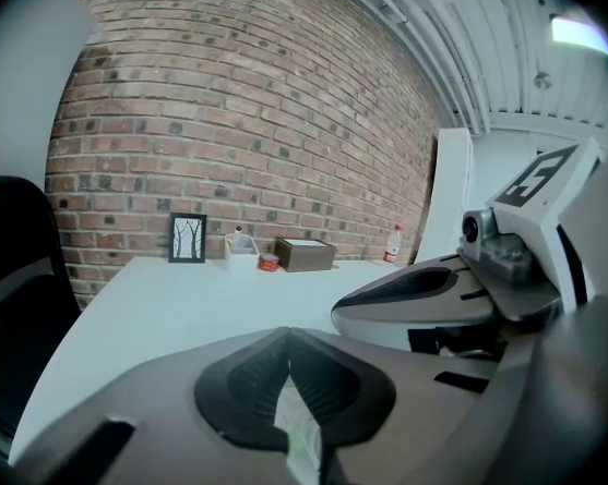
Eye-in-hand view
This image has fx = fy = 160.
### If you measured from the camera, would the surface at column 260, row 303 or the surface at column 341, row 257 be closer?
The surface at column 260, row 303.

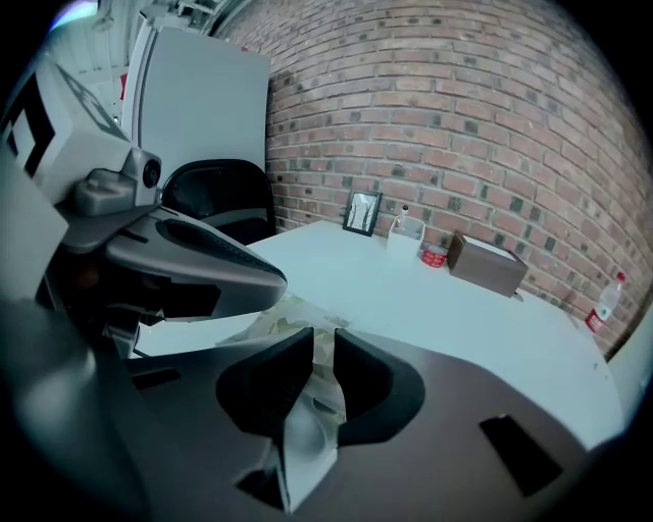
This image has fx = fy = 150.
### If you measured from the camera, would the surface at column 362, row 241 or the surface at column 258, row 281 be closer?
The surface at column 258, row 281.

